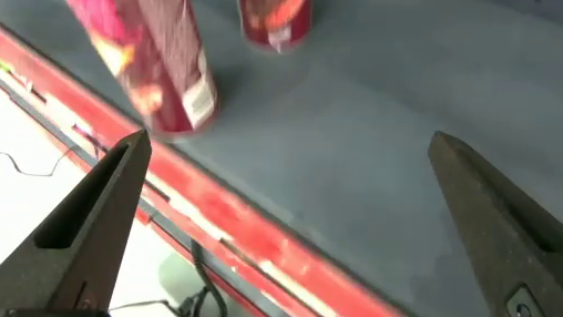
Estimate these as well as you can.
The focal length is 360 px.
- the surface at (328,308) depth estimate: 0.248 m
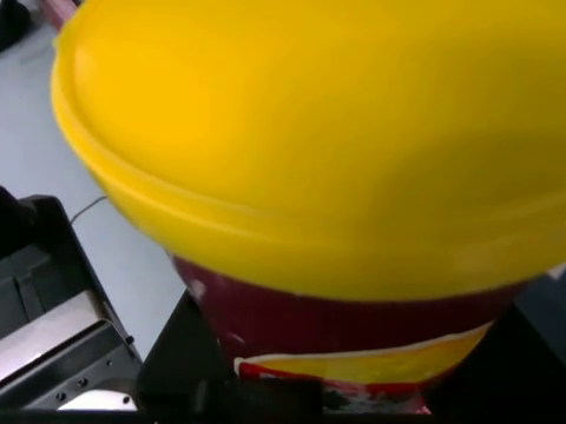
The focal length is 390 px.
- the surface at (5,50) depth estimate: 2.513 m
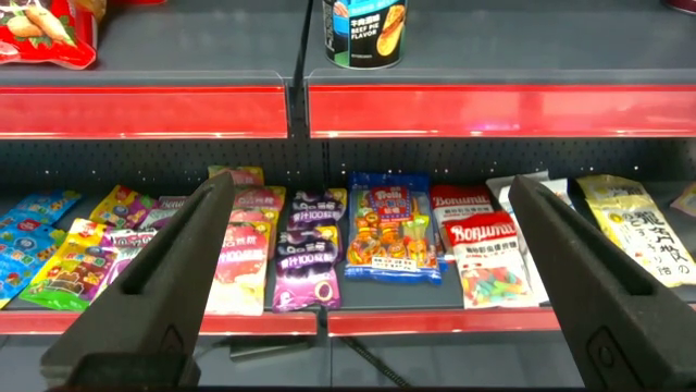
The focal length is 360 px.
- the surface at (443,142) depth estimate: 0.694 m
